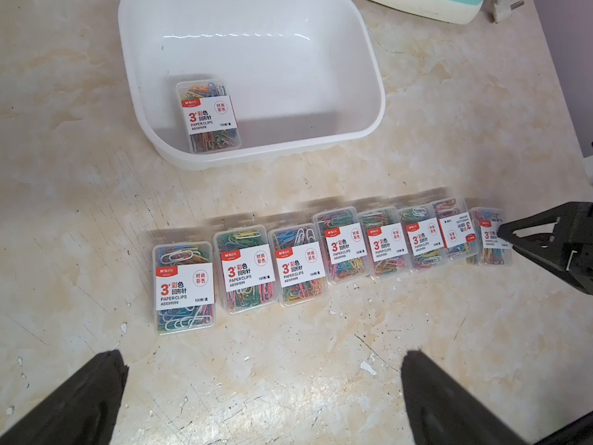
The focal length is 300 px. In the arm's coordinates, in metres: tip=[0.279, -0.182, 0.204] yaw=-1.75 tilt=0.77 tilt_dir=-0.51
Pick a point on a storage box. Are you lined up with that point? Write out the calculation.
Storage box: at (357, 83)
Spot straight below the gripper: (194, 317)
Gap right in the image: about 0.165 m
Gap up in the image: about 0.227 m
Image right, in the arm's axes = (cos(yaw), sin(yaw)) = (cos(-1.75), sin(-1.75)) = (-0.178, -0.984)
Image up, in the arm's axes = (-sin(yaw), cos(yaw)) = (0.984, -0.178)
Move = gap right * image right + gap up * image up = 0.165 * (-0.178, -0.984) + 0.227 * (0.984, -0.178) = (0.194, -0.203) m
Goal = tip + move = (0.279, -0.182) + (0.194, -0.203) = (0.473, -0.385) m
Length of the move = sqrt(0.194^2 + (-0.203)^2) = 0.281 m
Lined up (within 0.02 m)? 0.281 >= 0.02, so no
